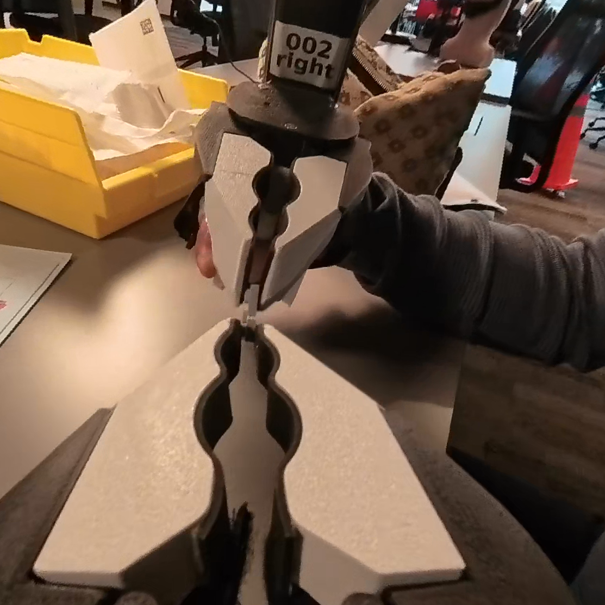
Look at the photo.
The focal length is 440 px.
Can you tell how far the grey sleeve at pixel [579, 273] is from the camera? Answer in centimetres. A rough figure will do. Roughly 35 centimetres
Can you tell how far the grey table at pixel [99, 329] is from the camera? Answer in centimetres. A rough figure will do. Roughly 28 centimetres
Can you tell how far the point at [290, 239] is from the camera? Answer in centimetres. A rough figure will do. Roughly 18 centimetres
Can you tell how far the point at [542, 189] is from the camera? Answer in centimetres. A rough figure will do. Roughly 345 centimetres
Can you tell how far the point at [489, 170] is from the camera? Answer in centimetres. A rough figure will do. Roughly 84 centimetres
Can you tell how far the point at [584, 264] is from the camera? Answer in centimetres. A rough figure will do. Roughly 35 centimetres
